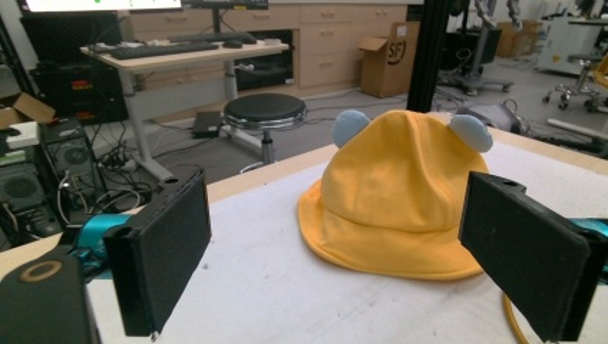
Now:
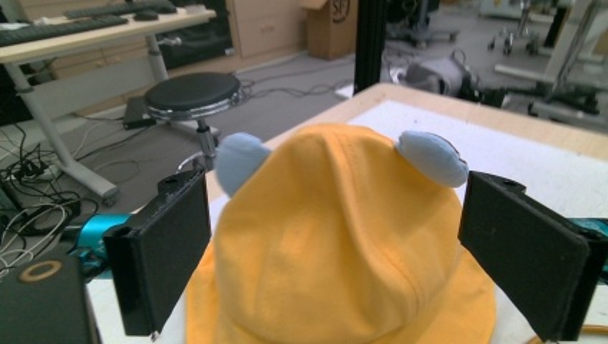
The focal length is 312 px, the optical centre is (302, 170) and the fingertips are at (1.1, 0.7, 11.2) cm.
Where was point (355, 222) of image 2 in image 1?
[421, 161]
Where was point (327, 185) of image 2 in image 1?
[404, 142]
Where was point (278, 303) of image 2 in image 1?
[369, 203]
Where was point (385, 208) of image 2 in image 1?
[438, 160]
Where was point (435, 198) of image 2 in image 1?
[470, 162]
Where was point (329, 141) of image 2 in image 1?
[408, 115]
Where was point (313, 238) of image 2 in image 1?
[392, 172]
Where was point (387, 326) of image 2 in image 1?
[434, 222]
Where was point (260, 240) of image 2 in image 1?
[356, 173]
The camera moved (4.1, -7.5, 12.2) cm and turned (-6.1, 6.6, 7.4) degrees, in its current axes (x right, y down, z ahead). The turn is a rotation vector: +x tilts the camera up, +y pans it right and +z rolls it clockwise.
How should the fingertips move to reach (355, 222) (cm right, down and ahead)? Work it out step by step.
Match in image 1: (421, 161)
Lens distortion: small
Without the rotation = (421, 161) rotated by (6.1, -6.6, -7.4) degrees = (378, 116)
Disparity in y = 116 - 222 = -106 px
Pixels from centre = 116 - 170 = -54 px
Depth = (focal length * move down - pixels from centre * move ahead) / disparity = (312 * (-7.5) - (-54) * 12.2) / (-106) = (-2340 - (-658.8)) / (-106) = -1681.2 / (-106) = 15.9 cm
Right of the camera = (x - centre x) * depth / focal length = (355 - 302) * 15.9 / 312 = 2.7 cm
Down from the camera = (y - centre y) * depth / focal length = (222 - 170) * 15.9 / 312 = 2.7 cm
Offset = (right, down, depth) - fingertips = (2.7, 2.7, 15.9) - (1.1, 0.7, 11.2) = (1.6, 2.0, 4.7) cm
Between the fingers? no
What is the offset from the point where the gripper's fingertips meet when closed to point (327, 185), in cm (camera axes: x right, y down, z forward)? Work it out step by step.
Match in image 1: (404, 142)
Lens distortion: small
Without the rotation = (404, 142) rotated by (6.1, -6.6, -7.4) degrees = (360, 99)
Disparity in y = 99 - 185 = -86 px
Pixels from centre = 99 - 170 = -71 px
Depth = (focal length * move down - pixels from centre * move ahead) / disparity = (312 * (-7.5) - (-71) * 12.2) / (-86) = (-2340 - (-866.2)) / (-86) = -1473.8 / (-86) = 17.1 cm
Right of the camera = (x - centre x) * depth / focal length = (327 - 302) * 17.1 / 312 = 1.4 cm
Down from the camera = (y - centre y) * depth / focal length = (185 - 170) * 17.1 / 312 = 0.8 cm
Offset = (right, down, depth) - fingertips = (1.4, 0.8, 17.1) - (1.1, 0.7, 11.2) = (0.3, 0.1, 5.9) cm
Between the fingers? no
